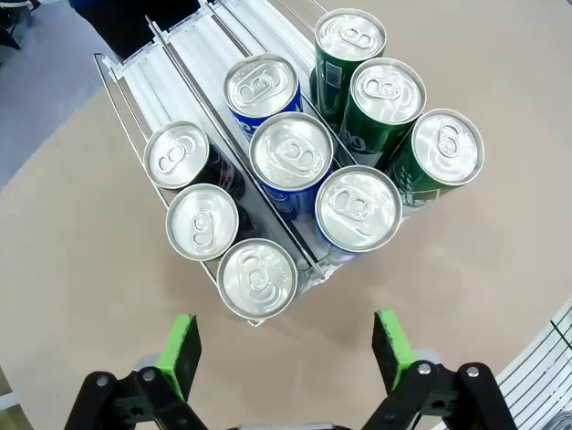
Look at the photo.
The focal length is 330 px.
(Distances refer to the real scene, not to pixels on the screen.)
The Euclidean distance from point column 185, row 203 to point column 333, row 283 measures 17.5 cm.
The Euclidean distance from point column 296, row 221 to point column 202, row 90 measures 19.3 cm.
The Euclidean distance from point column 312, row 247 to point column 391, row 336 measures 20.5 cm.
Along the camera's viewing axis, point column 391, row 336 is 11.8 cm out.
From the viewpoint of this photo, point column 312, row 247 is 32.2 cm away.
The range from the camera to point column 185, row 203 is 21.8 cm.
Relative to the camera, point column 296, row 221 sits at a depth of 32.3 cm.
Looking through the camera, point column 202, row 90 is about 36.2 cm away.
